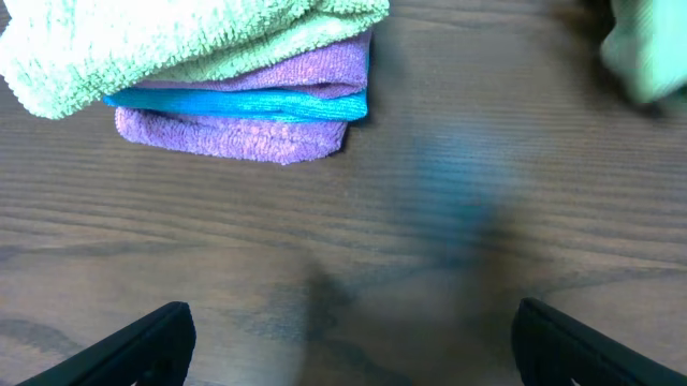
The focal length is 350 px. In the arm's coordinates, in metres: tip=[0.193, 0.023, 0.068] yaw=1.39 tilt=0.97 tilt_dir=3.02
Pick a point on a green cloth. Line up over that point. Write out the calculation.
Green cloth: at (82, 47)
Spot straight below the gripper: (356, 346)
Offset right in the image ≈ -0.104 m
Offset up in the image ≈ 0.100 m
Image right, in the arm's axes = (cos(yaw), sin(yaw)) = (cos(1.39), sin(1.39)) = (0.180, 0.984)
Image up, in the arm's axes = (-sin(yaw), cos(yaw)) = (-0.984, 0.180)
Move = offset right * image right + offset up * image up = -0.104 * (0.180, 0.984) + 0.100 * (-0.984, 0.180) = (-0.117, -0.084) m
Goal = tip + move = (0.193, 0.023) + (-0.117, -0.084) = (0.076, -0.061) m
Length of the move = sqrt((-0.117)^2 + (-0.084)^2) = 0.144 m
Lined up already (within 0.02 m)? 0.144 >= 0.02, so no
